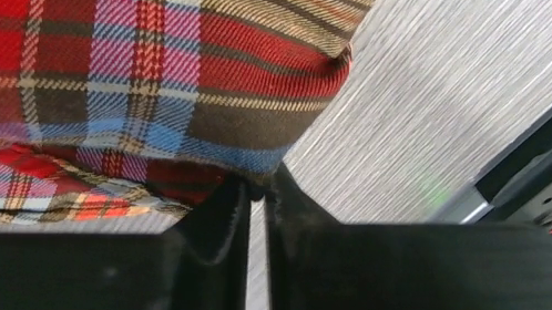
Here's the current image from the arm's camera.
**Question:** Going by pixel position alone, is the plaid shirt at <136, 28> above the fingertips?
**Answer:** yes

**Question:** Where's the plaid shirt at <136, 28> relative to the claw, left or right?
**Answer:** left

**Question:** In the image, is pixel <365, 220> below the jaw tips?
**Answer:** yes

